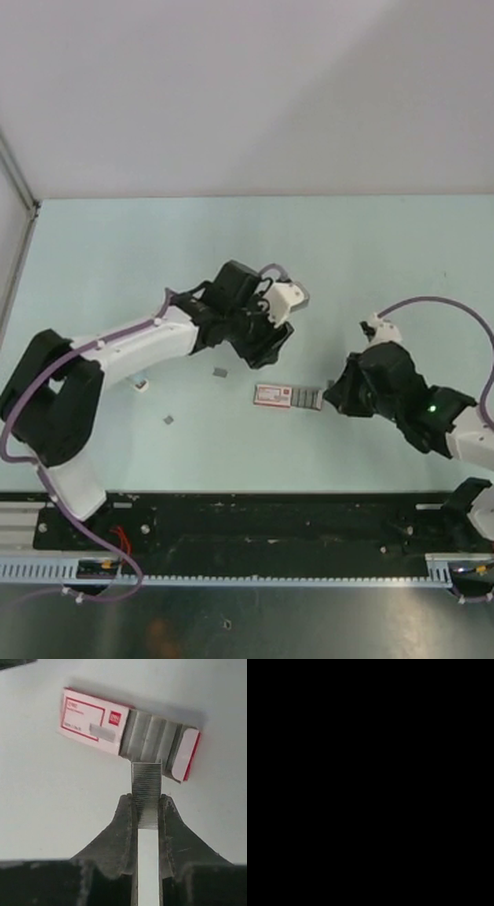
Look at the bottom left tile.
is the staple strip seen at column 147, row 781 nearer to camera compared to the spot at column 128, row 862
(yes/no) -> no
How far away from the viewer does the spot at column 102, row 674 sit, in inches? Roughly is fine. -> 10 in
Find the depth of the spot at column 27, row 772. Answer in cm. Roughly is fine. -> 32 cm
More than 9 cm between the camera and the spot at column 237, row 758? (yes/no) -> yes
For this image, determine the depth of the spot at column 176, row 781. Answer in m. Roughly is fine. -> 0.23 m
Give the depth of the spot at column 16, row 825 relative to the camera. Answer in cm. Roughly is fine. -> 34 cm
